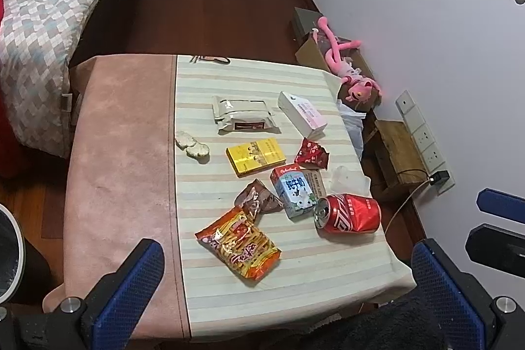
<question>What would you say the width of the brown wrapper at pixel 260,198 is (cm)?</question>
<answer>The brown wrapper at pixel 260,198: about 5.0 cm.</answer>
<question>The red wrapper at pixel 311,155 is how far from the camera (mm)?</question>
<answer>About 514 mm from the camera.</answer>
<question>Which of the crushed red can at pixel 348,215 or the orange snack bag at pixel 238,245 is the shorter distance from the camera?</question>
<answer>The nearer one is the orange snack bag.</answer>
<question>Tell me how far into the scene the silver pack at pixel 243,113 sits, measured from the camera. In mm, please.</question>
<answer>515 mm, roughly.</answer>
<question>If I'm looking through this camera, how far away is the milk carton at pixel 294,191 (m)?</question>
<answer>0.459 m from the camera.</answer>
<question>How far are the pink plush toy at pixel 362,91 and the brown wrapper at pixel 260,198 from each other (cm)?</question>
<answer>Around 98.1 cm.</answer>
